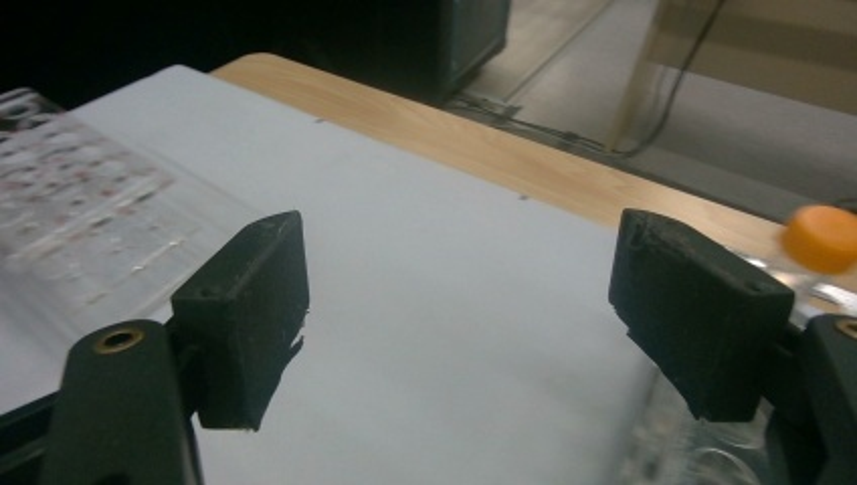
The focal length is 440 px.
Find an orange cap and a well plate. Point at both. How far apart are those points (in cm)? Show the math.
Orange cap: pixel (823, 237), depth: about 13.1 cm
Well plate: pixel (81, 213), depth: about 21.5 cm
Difference across the image: about 29.0 cm
Depth difference = 21.5 - 13.1 = 8.4 cm
Distance = sqrt(difference across the image^2 + depth difference^2) = sqrt(29.0^2 + 8.4^2) = 30.2 cm
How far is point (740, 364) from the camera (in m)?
0.071
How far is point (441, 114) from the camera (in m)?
0.451
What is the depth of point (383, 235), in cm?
30.4
